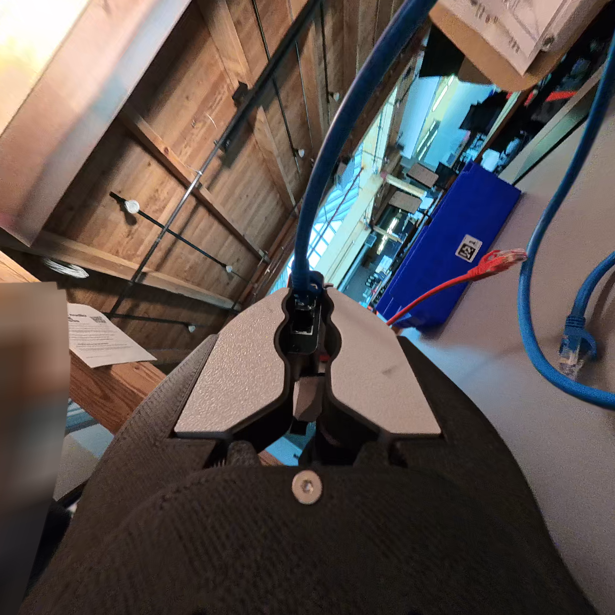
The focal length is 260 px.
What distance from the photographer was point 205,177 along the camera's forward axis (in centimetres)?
335.6

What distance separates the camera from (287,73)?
143.78 inches

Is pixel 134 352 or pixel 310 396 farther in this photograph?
pixel 134 352

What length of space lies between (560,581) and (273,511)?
0.048m

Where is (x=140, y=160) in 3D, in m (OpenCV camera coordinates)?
(-1.653, -1.454, 2.554)

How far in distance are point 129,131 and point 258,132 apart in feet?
5.942

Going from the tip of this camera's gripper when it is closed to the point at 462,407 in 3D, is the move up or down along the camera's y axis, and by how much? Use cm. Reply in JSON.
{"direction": "down", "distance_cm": 3.5}

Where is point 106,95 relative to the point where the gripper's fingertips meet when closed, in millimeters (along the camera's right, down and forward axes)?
(-989, -1036, 1125)

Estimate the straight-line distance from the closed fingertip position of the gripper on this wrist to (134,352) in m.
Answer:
1.136

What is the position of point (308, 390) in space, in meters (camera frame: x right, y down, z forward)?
(0.001, 0.052, 0.161)

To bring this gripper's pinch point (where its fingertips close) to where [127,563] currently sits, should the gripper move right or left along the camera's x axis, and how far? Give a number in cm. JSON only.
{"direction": "left", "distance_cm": 2.9}

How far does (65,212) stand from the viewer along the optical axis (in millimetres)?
2248

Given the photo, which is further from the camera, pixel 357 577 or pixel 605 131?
pixel 605 131

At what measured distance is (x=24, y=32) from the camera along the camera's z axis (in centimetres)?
123.5

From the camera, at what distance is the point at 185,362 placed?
0.270 ft

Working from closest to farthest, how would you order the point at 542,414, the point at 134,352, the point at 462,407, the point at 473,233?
1. the point at 462,407
2. the point at 542,414
3. the point at 473,233
4. the point at 134,352

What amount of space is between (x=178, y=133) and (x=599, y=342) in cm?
356.0

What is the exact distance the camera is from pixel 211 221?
12.831 feet

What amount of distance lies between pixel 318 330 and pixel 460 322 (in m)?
0.309

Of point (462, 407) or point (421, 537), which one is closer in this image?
point (421, 537)

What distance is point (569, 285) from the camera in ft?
0.660

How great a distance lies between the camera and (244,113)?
112.30 inches

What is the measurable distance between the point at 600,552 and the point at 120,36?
248.2 centimetres

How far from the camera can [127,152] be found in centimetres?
241.3

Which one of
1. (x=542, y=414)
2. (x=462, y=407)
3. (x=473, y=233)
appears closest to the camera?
(x=462, y=407)

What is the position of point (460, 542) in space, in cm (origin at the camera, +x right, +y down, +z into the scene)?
(2.6, 3.9, 4.3)

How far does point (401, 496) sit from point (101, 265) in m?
3.155
